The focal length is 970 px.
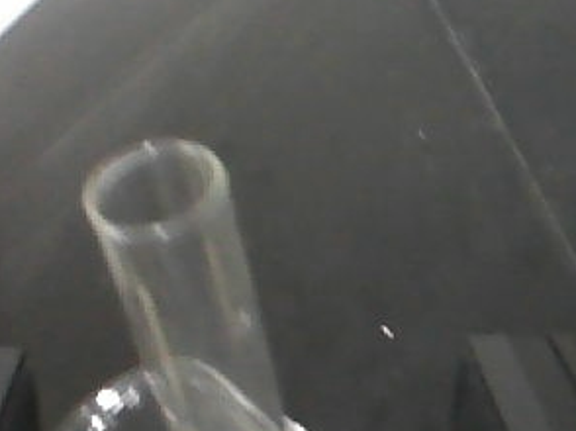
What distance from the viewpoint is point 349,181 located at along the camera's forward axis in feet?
1.191

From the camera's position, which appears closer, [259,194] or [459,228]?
[459,228]

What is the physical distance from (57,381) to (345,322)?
0.145 m

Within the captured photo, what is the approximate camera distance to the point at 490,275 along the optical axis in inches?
11.77

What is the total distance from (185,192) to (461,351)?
0.609 ft

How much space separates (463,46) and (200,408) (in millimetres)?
253

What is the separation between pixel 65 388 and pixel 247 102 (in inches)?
5.78

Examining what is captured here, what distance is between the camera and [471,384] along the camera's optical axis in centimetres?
10.6

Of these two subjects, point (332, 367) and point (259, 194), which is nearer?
point (332, 367)

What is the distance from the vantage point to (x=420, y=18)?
0.381 metres

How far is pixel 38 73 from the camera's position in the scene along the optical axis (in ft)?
2.002

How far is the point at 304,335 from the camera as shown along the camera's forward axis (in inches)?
13.13

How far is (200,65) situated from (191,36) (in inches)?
1.20

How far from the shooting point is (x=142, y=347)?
0.129m

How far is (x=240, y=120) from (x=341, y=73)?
57 mm

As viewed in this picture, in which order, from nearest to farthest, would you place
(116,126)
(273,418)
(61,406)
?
(273,418) → (61,406) → (116,126)

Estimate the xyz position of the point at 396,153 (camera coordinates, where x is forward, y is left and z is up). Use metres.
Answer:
(0.353, -0.040, 0.023)

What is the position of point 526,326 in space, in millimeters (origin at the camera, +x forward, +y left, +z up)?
(282, -68, -31)

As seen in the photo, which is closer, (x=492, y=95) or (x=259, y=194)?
(x=492, y=95)

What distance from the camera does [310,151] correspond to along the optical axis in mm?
385

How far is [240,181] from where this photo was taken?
1.327ft

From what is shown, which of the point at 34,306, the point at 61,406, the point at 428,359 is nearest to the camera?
the point at 428,359

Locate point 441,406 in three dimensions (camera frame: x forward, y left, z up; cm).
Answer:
(28.5, -4.4, -5.5)
